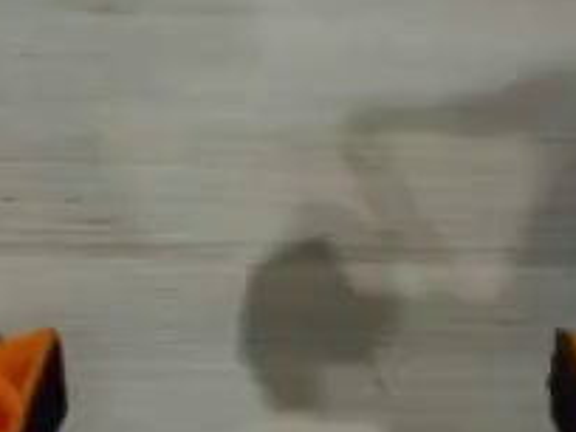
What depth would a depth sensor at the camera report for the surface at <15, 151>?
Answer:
approx. 400 mm
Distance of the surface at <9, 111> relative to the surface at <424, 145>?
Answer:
approx. 158 mm
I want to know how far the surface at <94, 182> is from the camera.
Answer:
approx. 397 mm
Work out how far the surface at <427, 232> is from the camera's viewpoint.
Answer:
approx. 383 mm
